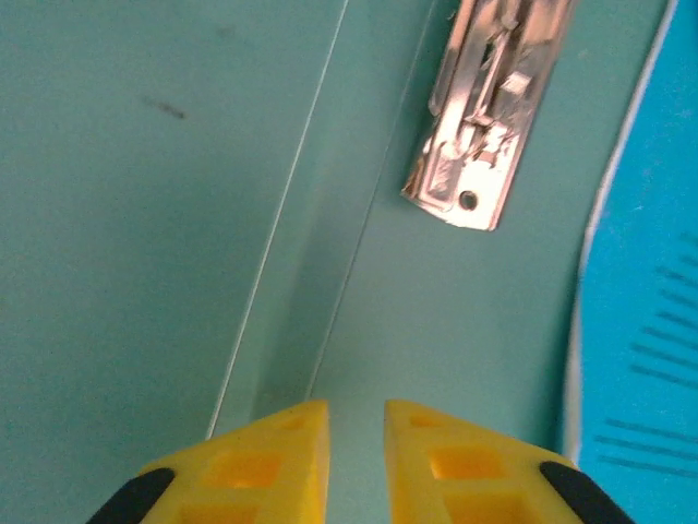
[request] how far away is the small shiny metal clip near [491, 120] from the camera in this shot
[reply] 10.3 cm
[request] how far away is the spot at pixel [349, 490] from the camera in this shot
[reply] 11.6 cm
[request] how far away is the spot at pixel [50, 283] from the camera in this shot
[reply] 8.5 cm
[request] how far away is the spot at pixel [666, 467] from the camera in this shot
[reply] 16.0 cm
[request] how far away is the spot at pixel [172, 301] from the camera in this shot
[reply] 9.3 cm
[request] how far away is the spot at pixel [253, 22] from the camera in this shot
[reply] 9.0 cm
